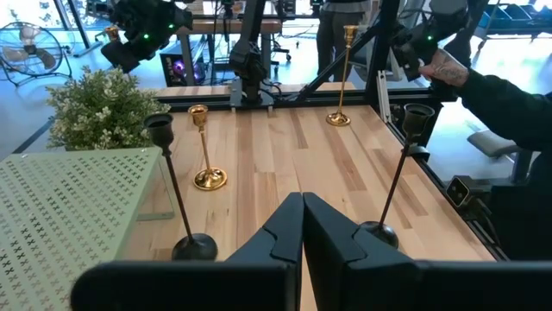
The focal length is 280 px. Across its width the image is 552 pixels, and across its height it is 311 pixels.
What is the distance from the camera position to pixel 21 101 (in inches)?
106.32

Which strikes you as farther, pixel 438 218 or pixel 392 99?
pixel 392 99

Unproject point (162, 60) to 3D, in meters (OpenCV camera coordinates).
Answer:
(-1.175, -0.998, 2.836)

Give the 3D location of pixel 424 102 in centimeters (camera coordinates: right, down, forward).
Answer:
(47.8, -18.0, 90.2)

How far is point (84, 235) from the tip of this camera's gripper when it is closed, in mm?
306

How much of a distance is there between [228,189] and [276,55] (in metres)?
3.477

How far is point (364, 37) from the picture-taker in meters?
0.766

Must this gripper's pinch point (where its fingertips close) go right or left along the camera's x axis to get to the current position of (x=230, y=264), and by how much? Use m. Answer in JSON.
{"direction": "left", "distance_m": 0.016}

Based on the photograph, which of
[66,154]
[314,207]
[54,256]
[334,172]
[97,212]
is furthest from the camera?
[334,172]

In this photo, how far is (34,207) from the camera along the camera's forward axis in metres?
0.340

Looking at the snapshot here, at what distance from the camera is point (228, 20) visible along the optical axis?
6.925ft

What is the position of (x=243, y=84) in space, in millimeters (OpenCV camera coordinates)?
(-102, -220, 835)

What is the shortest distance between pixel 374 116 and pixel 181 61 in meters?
2.508

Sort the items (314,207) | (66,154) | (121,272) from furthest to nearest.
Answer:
(66,154) > (314,207) > (121,272)

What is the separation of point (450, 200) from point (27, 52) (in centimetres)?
448.4

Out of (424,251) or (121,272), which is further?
(424,251)

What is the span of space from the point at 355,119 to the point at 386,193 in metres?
0.314

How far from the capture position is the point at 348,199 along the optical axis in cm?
54.9

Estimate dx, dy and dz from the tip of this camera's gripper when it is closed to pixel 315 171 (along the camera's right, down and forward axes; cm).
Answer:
(7.3, 1.1, 51.0)

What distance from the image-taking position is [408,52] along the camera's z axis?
54.9 centimetres

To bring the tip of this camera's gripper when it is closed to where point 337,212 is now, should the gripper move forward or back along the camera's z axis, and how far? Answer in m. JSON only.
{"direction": "back", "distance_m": 0.024}

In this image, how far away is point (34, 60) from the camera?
335.0 centimetres

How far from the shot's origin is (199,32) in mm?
2093

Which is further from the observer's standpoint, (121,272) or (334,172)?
(334,172)

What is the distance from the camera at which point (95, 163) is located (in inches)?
16.12

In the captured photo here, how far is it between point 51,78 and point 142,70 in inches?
41.11

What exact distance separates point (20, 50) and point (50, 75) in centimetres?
40.8
